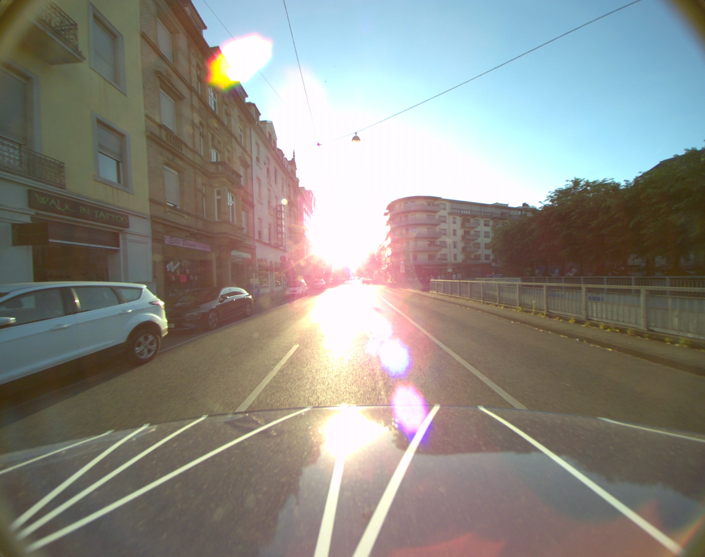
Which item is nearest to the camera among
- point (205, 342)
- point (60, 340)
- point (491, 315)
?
point (60, 340)

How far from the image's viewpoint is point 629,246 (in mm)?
15755

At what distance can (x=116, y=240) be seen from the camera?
9.77 metres

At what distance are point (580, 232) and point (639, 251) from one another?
11.7 feet

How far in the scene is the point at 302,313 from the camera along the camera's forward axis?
12.0 metres

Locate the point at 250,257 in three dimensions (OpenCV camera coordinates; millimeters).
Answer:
(-8987, -2103, 21534)

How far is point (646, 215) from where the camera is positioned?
1428 cm

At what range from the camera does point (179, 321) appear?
23.8ft

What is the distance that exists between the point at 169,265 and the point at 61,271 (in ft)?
12.4

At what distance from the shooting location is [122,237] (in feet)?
32.6

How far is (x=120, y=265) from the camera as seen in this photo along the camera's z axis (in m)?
9.98

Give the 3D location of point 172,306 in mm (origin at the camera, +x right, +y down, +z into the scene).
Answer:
(-6260, 872, 8563)

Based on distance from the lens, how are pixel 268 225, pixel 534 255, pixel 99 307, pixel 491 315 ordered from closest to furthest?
pixel 99 307 < pixel 491 315 < pixel 534 255 < pixel 268 225

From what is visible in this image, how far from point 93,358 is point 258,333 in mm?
4129

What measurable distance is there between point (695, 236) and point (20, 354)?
23.4m

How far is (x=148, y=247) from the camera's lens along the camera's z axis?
11046 mm

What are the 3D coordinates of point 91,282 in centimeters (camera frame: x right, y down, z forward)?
(-1141, 8, 1075)

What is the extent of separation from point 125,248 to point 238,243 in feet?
25.7

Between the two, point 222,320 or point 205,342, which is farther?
point 222,320

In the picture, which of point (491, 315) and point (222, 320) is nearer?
point (222, 320)

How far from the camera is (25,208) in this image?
7.00 m

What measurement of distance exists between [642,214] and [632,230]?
3.29 feet

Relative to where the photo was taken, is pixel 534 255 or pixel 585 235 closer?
pixel 585 235
